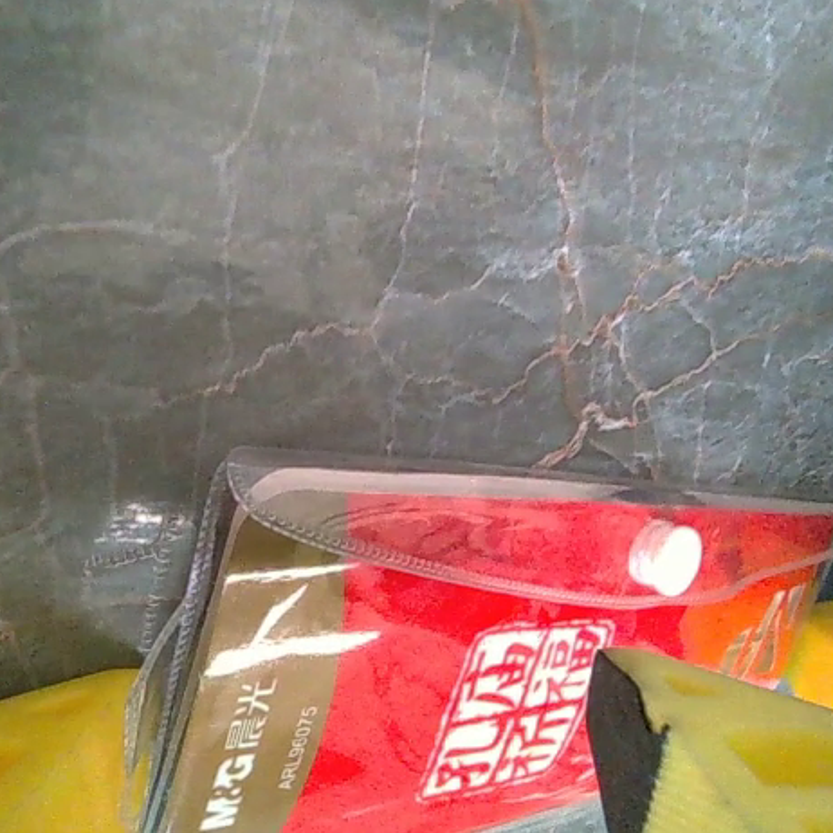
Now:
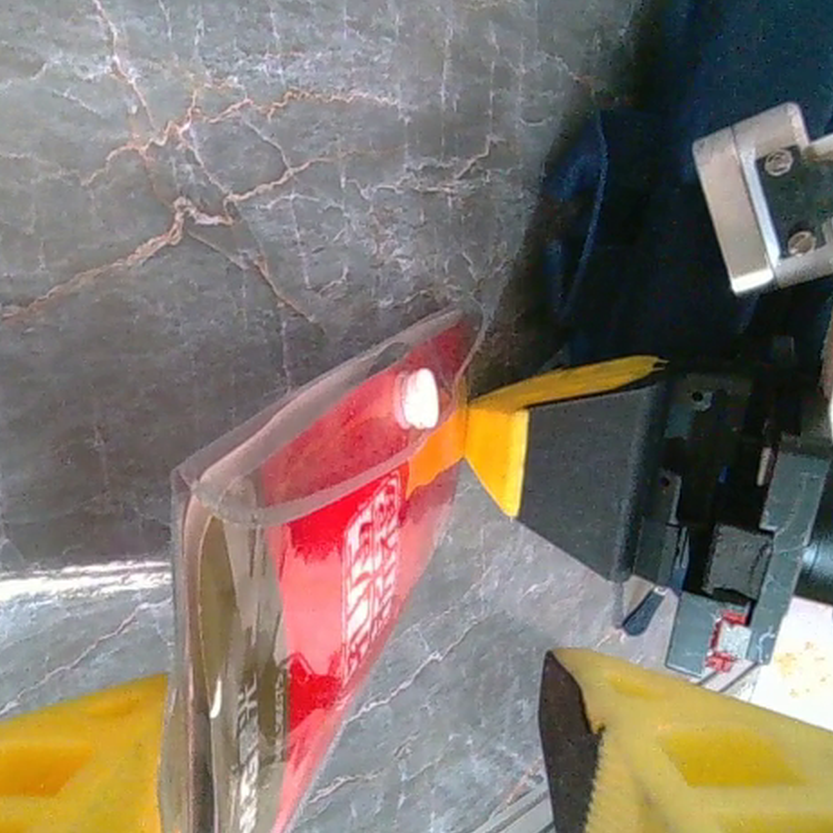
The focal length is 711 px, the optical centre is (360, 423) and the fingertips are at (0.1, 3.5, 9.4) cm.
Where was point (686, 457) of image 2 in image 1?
out of view
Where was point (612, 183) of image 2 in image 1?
out of view
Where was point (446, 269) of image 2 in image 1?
out of view
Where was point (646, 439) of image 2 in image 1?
out of view
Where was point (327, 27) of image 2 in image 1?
[804, 174]
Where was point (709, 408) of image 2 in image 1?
out of view
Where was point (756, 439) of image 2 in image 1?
out of view
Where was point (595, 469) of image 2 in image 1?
out of view
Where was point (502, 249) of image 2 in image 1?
out of view
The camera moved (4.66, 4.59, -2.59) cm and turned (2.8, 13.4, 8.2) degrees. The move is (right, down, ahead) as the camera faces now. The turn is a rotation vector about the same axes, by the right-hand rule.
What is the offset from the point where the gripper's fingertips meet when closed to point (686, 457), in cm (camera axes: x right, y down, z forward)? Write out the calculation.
Same point in image 1: out of view, so can't triangulate
Estimated depth ≈ 18.9 cm
Right of the camera = (x − centre x) × depth / focal length = (686 − 360) × 18.9 / 711 = 8.7 cm
Down from the camera = (y − centre y) × depth / focal length = (457 − 423) × 18.9 / 711 = 0.9 cm
From the fingertips = (right, down, depth) − fingertips = (8.7, 0.9, 18.9) − (0.1, 3.5, 9.4) = (8.6, -2.6, 9.5) cm
Would closing now pinch that exact spot? no
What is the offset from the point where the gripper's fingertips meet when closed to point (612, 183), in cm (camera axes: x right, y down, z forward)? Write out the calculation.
Same point in image 1: out of view, so can't triangulate
Estimated depth ≈ 22.7 cm
Right of the camera = (x − centre x) × depth / focal length = (612 − 360) × 22.7 / 711 = 8.0 cm
Down from the camera = (y − centre y) × depth / focal length = (183 − 423) × 22.7 / 711 = -7.7 cm
From the fingertips = (right, down, depth) − fingertips = (8.0, -7.7, 22.7) − (0.1, 3.5, 9.4) = (7.9, -11.2, 13.3) cm
Would closing now pinch that exact spot? no
